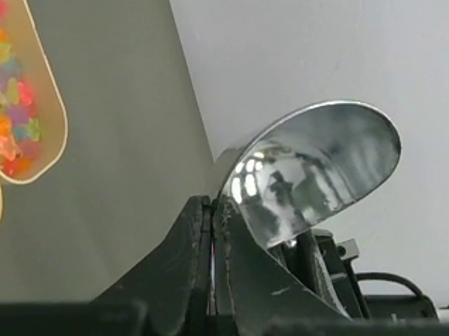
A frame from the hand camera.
The shiny metal scoop seen at (312, 170) and pixel (442, 157) differ in depth, and the closer of them is the shiny metal scoop seen at (312, 170).
Pixel (294, 17) lies at roughly 32.1 in from the camera.
The shiny metal scoop seen at (312, 170) and pixel (195, 11) sit about 27.9 in from each other.
From where the picture was taken, pixel (278, 41) is about 33.0 in away.
In this image, the depth of pixel (419, 269) is roughly 38.3 in.
Measured in 3D, the distance from pixel (167, 80) to pixel (419, 269) is 21.7 in.
